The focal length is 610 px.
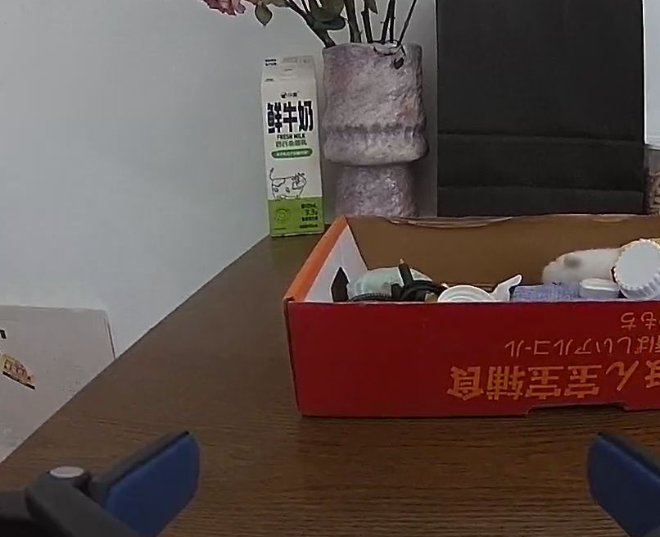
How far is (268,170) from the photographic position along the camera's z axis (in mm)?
785

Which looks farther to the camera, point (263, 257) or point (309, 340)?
point (263, 257)

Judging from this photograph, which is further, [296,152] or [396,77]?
[296,152]

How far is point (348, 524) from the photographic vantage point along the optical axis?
0.844 ft

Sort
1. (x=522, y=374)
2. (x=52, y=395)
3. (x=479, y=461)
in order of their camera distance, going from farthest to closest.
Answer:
1. (x=52, y=395)
2. (x=522, y=374)
3. (x=479, y=461)

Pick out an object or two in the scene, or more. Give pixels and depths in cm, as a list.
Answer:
- milk carton (291, 146): 77.6 cm
- brown wood-grain counter (400, 490): 27.8 cm
- red cardboard box (556, 355): 31.1 cm
- black paper bag (540, 97): 67.8 cm

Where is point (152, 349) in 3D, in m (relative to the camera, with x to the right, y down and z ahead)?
(-0.141, 0.063, 0.467)

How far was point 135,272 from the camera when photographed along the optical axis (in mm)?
995

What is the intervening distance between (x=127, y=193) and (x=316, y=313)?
72.5 centimetres

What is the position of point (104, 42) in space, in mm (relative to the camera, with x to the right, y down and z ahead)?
(-370, -362, 894)

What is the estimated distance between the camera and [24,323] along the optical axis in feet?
3.562

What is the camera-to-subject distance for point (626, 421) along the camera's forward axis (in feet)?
1.014

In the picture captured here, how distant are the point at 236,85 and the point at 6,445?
0.953 metres

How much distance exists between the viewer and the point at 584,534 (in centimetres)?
23.0

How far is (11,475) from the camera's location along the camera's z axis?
11.87 inches

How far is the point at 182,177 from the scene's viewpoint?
0.927 metres

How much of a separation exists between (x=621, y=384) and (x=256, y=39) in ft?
2.349

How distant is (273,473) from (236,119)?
26.58 inches
